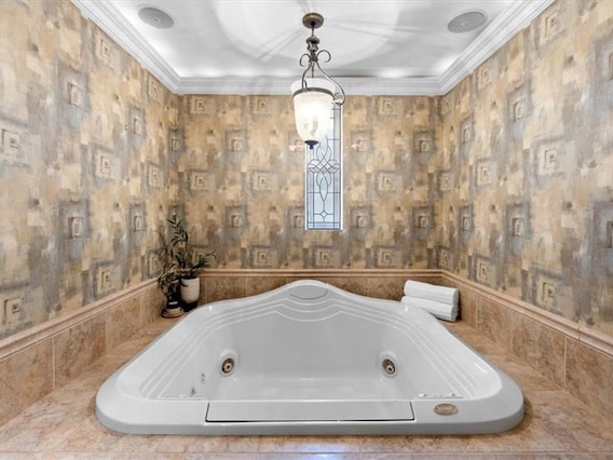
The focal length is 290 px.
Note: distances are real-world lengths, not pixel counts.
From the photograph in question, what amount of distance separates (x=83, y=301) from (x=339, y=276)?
67.8 inches

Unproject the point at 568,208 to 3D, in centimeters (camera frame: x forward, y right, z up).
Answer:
(127, 111, 9)

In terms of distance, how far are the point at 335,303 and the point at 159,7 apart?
2.14 m

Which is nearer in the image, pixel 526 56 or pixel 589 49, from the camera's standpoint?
pixel 589 49

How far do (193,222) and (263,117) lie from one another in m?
1.06

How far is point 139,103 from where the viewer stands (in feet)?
6.37

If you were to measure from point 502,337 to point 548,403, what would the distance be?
537 millimetres

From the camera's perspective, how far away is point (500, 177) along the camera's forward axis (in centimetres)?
174

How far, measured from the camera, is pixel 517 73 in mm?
1594

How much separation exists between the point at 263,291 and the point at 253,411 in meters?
1.46

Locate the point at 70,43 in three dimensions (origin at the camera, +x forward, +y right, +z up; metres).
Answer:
(1.36, -1.10, 0.87)

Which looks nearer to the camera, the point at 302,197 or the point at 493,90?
the point at 493,90

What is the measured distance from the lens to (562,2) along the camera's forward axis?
1.31 meters

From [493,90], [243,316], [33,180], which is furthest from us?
[243,316]

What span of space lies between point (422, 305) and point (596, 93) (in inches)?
60.3

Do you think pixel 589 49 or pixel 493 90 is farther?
pixel 493 90

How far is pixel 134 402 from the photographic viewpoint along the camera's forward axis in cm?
105

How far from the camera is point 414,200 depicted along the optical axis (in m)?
2.50

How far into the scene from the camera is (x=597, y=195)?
114cm

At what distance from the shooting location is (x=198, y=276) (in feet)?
7.74

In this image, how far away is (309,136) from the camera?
1.65m

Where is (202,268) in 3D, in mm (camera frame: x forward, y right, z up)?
(2423, -866, -317)

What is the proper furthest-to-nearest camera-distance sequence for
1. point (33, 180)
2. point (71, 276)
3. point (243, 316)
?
point (243, 316) > point (71, 276) > point (33, 180)
